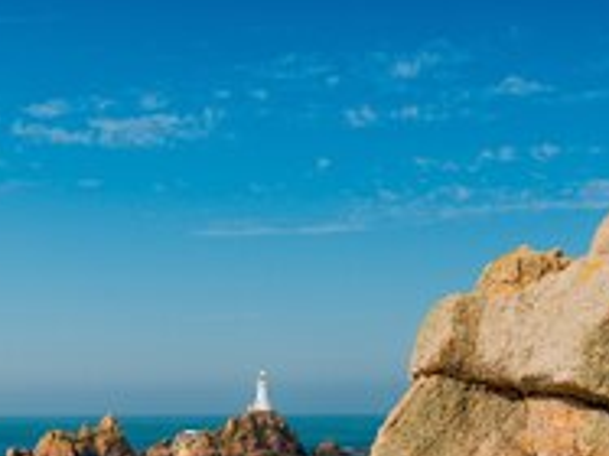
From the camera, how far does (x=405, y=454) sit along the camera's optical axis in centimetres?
2182

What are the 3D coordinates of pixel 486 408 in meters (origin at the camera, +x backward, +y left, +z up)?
(-21.81, -3.14, -3.19)

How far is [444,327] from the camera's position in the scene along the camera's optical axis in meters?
22.6

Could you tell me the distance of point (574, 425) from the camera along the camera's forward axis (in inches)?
820

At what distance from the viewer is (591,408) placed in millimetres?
20964

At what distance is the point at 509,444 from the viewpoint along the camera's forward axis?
21241 mm

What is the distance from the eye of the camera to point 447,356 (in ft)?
73.3

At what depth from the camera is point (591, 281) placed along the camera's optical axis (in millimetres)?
21607

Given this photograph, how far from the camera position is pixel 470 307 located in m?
22.9

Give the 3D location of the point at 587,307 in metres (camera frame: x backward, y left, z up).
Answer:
(-21.12, -4.65, -1.36)

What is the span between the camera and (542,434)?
2110cm
